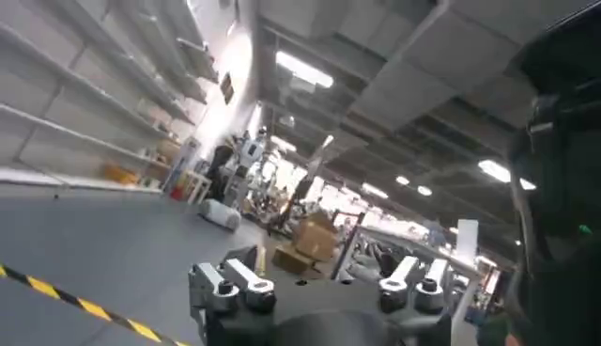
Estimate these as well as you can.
* **the surface at column 578, row 172 camera depth:** 58 cm
* **depth difference (the surface at column 527, row 223 farther than the surface at column 547, row 294):** 10 cm
* **the surface at column 563, row 238 z-depth:** 63 cm
